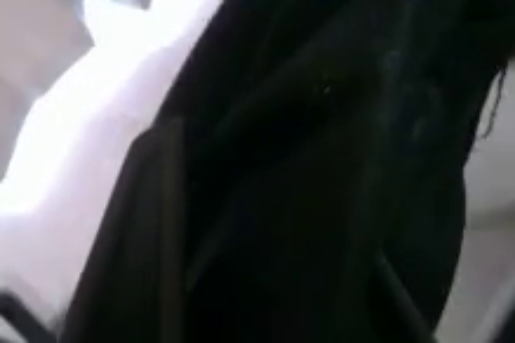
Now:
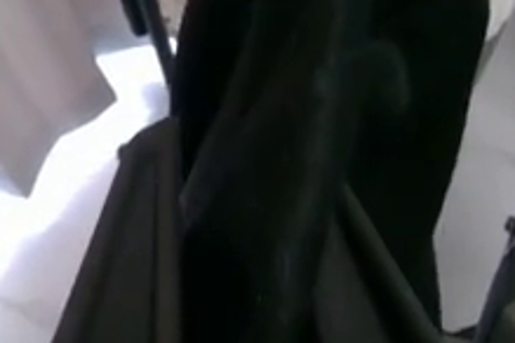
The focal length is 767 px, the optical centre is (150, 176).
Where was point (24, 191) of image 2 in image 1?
[143, 3]
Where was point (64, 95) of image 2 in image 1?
out of view
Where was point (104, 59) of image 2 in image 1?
out of view
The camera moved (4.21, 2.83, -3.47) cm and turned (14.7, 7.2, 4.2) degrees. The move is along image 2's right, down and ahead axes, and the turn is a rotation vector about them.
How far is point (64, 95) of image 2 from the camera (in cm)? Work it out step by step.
Match in image 1: out of view, so can't triangulate
Depth by eye: about 139.8 cm
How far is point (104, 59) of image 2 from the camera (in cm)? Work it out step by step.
Match in image 1: out of view, so can't triangulate
Depth by eye: about 148.4 cm
